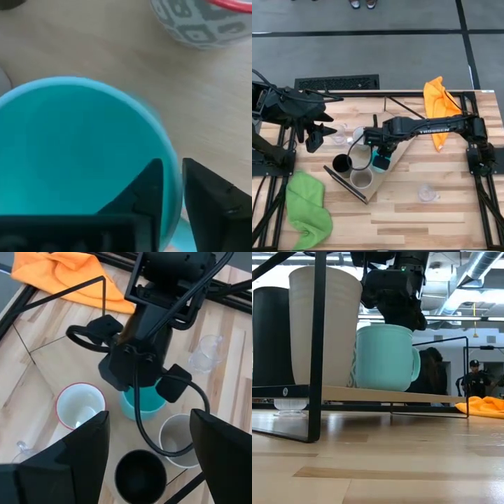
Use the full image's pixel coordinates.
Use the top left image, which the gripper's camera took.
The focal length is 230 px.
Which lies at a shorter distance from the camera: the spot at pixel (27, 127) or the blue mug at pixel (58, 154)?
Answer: The spot at pixel (27, 127) is nearer the lens.
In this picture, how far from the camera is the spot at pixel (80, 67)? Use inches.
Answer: 6.9 inches from the camera.
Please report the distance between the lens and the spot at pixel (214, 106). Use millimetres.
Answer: The camera is 165 millimetres from the spot at pixel (214, 106).
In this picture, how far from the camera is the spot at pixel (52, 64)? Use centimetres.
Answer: Somewhere near 17.7 centimetres.
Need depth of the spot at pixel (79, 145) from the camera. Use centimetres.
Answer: About 15.9 centimetres.
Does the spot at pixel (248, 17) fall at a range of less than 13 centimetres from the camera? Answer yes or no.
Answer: Yes.
